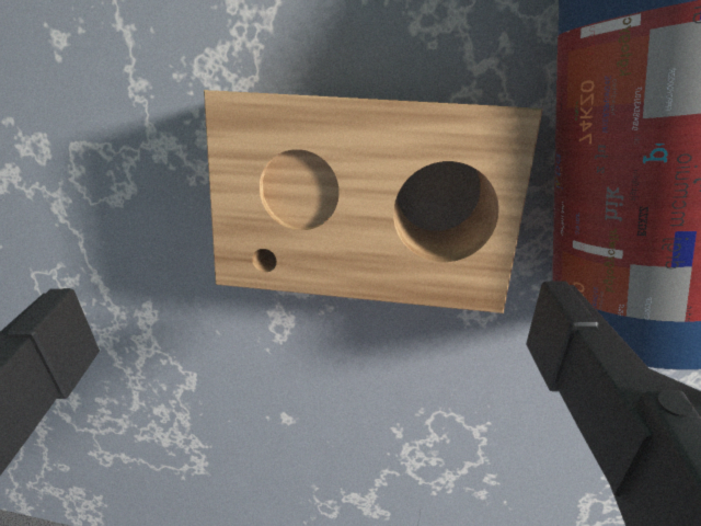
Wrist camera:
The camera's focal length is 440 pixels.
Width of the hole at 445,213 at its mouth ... 0.03 m
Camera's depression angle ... 69°
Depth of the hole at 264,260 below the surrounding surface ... 0.01 m
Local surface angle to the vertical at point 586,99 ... 26°
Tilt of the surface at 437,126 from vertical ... 90°
